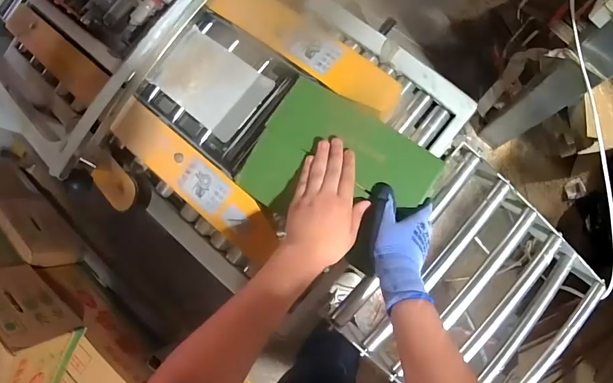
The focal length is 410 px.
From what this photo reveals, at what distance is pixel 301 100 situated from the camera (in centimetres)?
60.9

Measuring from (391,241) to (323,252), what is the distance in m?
0.09

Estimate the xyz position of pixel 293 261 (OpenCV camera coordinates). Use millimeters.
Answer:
(-15, 83, 483)

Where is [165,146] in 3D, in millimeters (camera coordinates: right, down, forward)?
(-226, -74, 637)

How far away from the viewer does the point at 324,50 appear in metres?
0.60

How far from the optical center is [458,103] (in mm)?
666

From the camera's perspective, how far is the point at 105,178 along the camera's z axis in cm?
63.7

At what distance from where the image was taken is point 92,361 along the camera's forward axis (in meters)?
1.03

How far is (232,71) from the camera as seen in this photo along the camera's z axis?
61.3cm

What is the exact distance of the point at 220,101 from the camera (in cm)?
61.4

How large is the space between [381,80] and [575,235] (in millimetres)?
1088

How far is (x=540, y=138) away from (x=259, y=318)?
126.1 cm

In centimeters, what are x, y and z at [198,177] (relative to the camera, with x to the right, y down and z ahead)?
(-16.7, -2.2, 62.3)

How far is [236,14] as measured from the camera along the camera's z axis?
618 millimetres

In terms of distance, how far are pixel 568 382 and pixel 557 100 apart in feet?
2.52

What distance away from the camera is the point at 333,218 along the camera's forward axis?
52.3 cm
